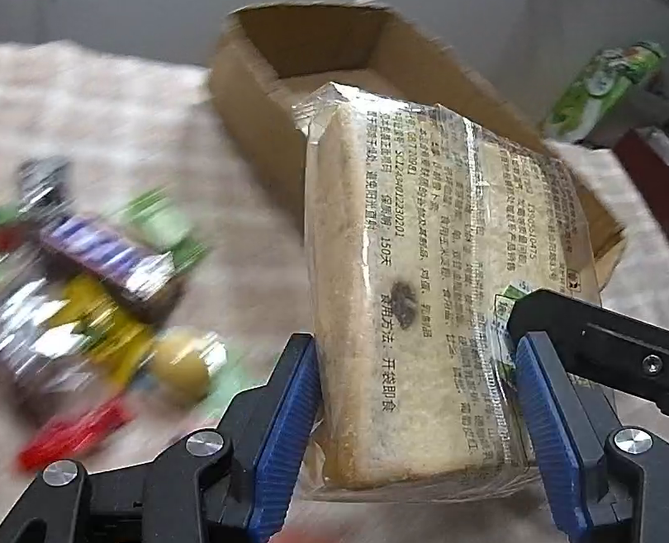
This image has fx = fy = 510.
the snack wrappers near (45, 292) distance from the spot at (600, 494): 20.4 cm
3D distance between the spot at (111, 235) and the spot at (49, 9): 61.3 cm
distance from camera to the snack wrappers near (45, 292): 18.8 cm
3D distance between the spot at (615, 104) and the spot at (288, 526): 92.9 cm
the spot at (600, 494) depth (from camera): 6.8 cm
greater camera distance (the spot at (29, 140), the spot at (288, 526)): the spot at (29, 140)
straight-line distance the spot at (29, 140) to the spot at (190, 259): 11.8 cm
